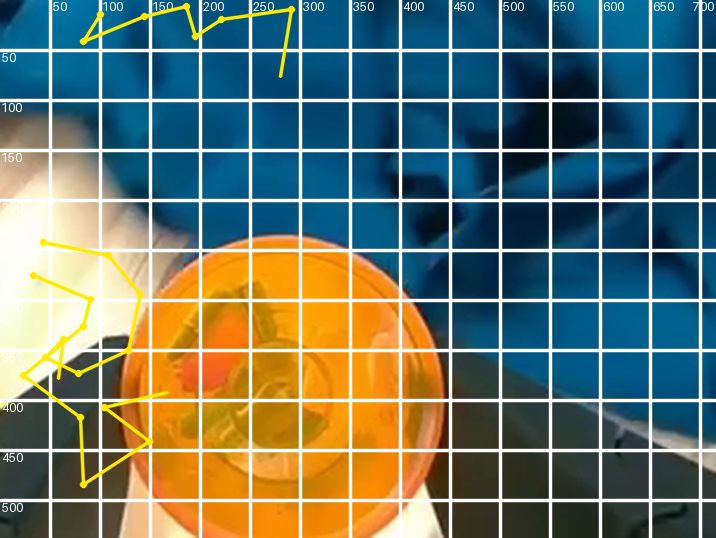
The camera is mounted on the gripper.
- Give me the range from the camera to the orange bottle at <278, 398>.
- 9.0 centimetres.
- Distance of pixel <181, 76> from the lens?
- 28.3 centimetres.
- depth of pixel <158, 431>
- 8.7 centimetres.
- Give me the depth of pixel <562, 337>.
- 28.7 centimetres.
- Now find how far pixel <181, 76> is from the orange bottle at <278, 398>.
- 22.0 centimetres.
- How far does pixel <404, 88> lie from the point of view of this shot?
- 31.1 centimetres.
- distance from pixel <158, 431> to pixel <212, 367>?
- 1.0 centimetres.
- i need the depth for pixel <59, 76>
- 31.3 centimetres.
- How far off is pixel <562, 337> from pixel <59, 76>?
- 22.8 centimetres.
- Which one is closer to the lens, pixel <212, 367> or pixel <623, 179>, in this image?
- Pixel <212, 367>.
